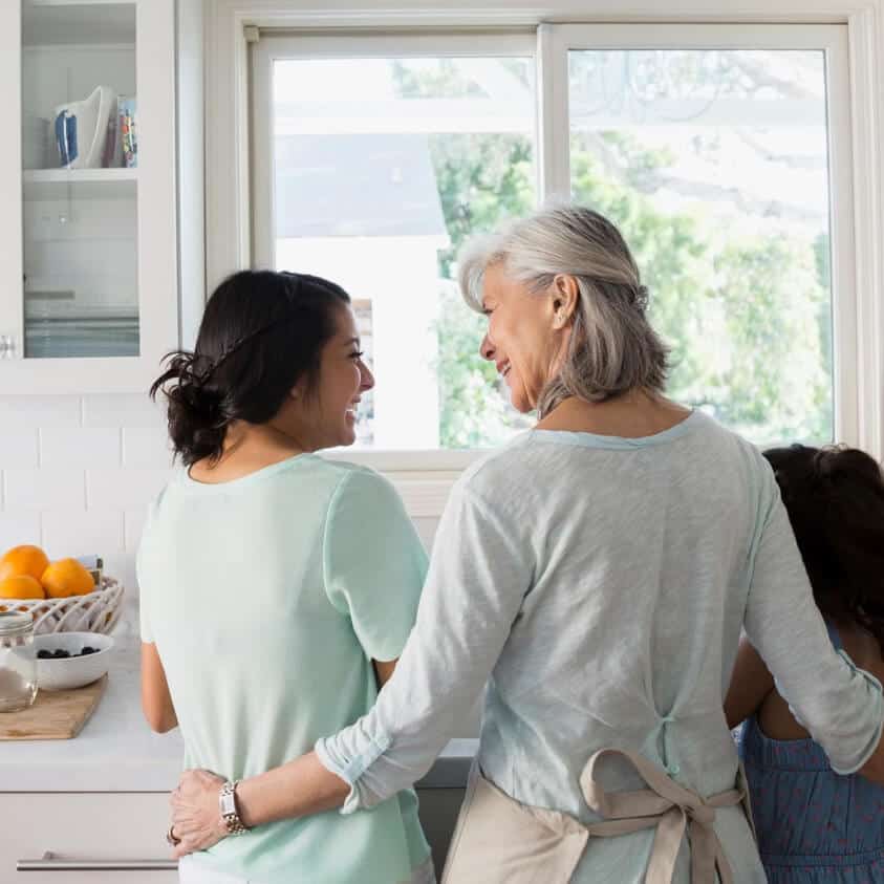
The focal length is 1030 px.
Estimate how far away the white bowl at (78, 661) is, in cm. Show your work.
Opposite edges: (34, 646), (113, 646)
Actual span: about 12.3 cm
Apparent span = 113 - 34 = 79 px
Depth = focal length * actual span / apparent span = 1030 * 12.3 / 79 = 160.4 cm
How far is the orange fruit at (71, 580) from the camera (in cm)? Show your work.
Opposite edges: (40, 581), (96, 581)
Actual span: about 9.7 cm
Apparent span = 96 - 40 = 56 px
Depth = focal length * actual span / apparent span = 1030 * 9.7 / 56 = 178.4 cm
